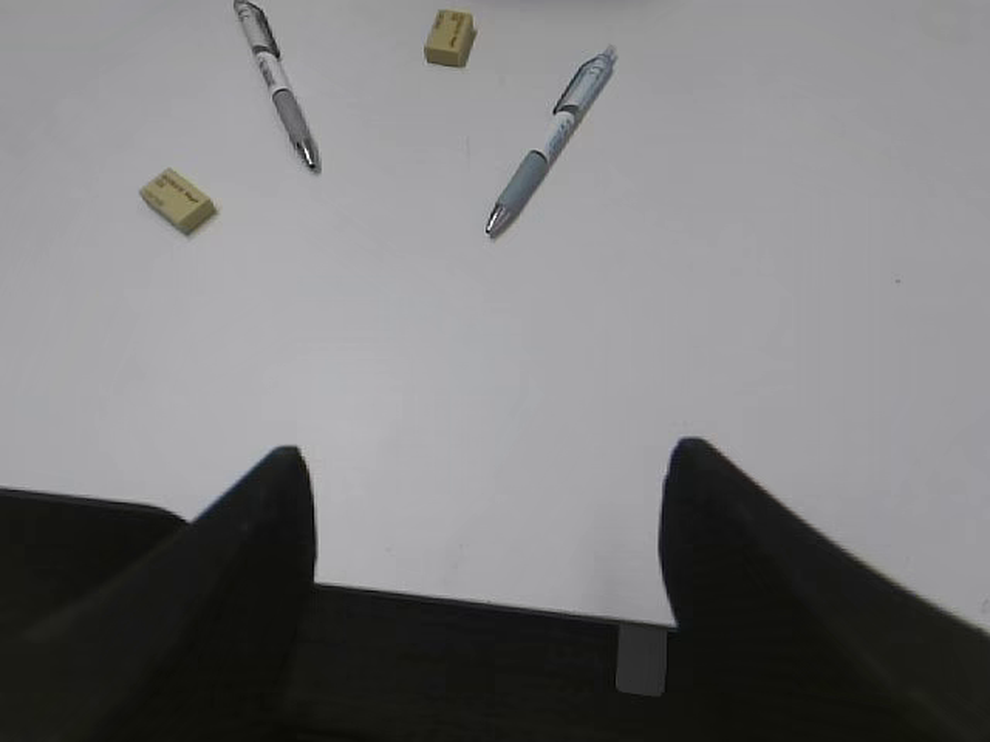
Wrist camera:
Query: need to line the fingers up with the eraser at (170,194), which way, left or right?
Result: Should be left.
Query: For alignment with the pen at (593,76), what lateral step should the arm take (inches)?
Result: 2.5 inches right.
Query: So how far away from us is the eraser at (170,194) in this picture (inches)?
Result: Roughly 15.3 inches from the viewpoint.
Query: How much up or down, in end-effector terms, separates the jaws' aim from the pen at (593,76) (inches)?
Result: Just 1.3 inches up.
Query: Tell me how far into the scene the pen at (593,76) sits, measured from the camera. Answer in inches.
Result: 16.7 inches or so.
